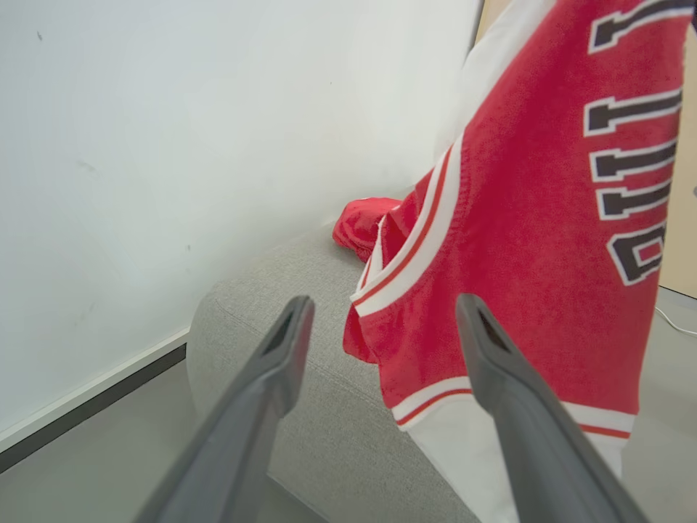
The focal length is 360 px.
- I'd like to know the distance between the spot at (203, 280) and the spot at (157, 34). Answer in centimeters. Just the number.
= 44.6
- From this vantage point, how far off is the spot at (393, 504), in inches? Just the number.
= 14.1
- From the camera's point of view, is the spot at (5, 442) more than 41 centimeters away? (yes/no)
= Yes
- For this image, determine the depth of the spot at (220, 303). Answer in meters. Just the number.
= 0.489
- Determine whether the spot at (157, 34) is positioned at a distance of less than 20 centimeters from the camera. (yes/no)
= No
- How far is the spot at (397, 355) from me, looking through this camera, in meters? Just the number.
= 0.205
